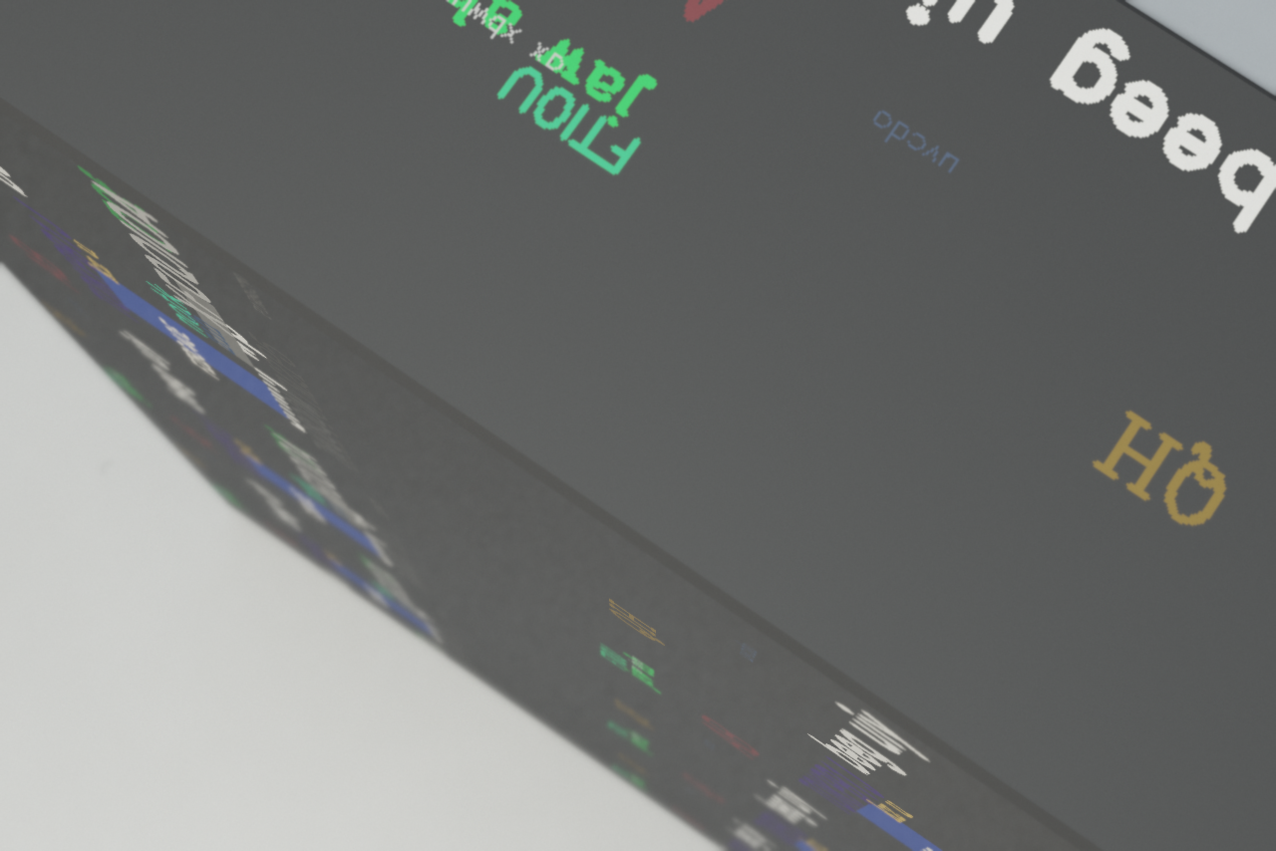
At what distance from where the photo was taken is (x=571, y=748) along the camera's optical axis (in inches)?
17.80

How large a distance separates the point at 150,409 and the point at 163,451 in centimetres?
10.8

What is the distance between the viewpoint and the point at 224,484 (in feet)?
1.34

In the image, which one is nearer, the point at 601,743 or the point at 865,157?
the point at 865,157

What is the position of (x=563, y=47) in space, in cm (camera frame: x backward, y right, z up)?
(-17.5, -0.6, 2.8)

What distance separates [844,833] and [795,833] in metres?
0.04

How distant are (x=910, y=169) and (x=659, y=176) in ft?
0.06

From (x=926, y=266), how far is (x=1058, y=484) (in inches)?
0.73

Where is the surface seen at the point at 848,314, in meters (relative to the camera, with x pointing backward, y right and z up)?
(-0.171, 0.015, 0.008)

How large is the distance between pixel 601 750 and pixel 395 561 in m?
0.10

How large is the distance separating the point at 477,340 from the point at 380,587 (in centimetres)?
22.5

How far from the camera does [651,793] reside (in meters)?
0.43

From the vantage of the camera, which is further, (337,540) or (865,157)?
(337,540)

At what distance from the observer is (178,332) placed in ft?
0.77

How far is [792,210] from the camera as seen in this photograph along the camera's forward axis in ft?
0.57

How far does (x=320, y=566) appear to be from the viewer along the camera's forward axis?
449mm

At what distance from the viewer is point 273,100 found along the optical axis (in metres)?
0.17

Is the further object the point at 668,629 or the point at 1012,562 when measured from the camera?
the point at 668,629

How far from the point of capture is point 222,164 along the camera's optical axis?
0.17 m

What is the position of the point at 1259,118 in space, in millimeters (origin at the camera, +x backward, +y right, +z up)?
(-174, 46, 23)

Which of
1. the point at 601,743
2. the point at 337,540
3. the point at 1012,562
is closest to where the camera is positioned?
the point at 1012,562

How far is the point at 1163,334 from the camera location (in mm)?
171

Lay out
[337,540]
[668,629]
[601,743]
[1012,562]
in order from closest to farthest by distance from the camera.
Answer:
1. [1012,562]
2. [668,629]
3. [337,540]
4. [601,743]
